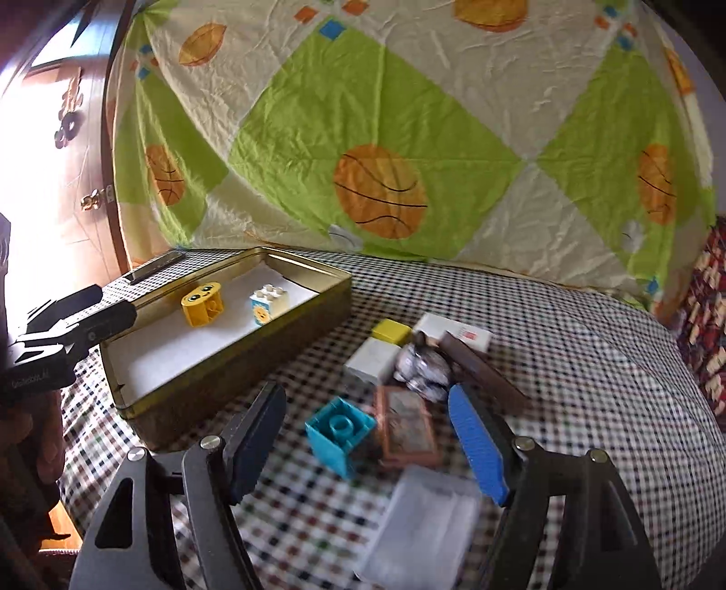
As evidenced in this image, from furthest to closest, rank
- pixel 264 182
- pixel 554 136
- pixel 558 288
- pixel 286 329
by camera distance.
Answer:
1. pixel 264 182
2. pixel 558 288
3. pixel 554 136
4. pixel 286 329

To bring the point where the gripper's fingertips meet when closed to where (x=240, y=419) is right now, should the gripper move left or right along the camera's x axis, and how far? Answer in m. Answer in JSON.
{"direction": "left", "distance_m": 0.043}

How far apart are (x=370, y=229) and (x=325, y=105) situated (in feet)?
0.758

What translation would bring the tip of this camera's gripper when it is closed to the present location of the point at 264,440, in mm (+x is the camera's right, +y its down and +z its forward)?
(-35, 6, -47)

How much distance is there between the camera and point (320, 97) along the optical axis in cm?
35.1

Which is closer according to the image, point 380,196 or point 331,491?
point 331,491

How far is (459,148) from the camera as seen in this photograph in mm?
356

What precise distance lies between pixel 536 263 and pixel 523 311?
12.2 centimetres

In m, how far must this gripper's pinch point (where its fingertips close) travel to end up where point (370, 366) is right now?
0.107

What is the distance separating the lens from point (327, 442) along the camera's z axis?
5.85 inches

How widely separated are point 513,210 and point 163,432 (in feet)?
1.713

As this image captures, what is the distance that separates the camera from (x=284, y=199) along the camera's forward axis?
473 millimetres

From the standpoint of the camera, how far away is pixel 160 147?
0.431m

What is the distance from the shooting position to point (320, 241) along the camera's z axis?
0.519 m

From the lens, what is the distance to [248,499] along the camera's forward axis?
14.4 centimetres

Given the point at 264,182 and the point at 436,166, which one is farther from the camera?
the point at 264,182

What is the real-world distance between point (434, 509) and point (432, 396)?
8.6cm

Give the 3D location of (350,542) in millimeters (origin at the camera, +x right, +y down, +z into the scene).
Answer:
(-9, 137, 125)

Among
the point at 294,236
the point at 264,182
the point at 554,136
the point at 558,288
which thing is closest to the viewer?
the point at 554,136

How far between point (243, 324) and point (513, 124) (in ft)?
1.579

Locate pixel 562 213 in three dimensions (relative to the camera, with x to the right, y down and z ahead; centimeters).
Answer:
(32.5, -16.5, 35.7)

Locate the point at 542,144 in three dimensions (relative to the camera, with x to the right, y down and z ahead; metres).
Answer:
(0.276, -0.264, 0.314)

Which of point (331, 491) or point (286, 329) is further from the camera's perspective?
point (286, 329)

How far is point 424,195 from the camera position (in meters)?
0.407

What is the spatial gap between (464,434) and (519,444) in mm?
25

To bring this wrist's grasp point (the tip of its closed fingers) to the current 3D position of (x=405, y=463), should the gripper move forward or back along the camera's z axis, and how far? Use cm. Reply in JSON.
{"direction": "forward", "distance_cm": 3.0}

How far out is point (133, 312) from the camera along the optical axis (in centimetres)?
13.2
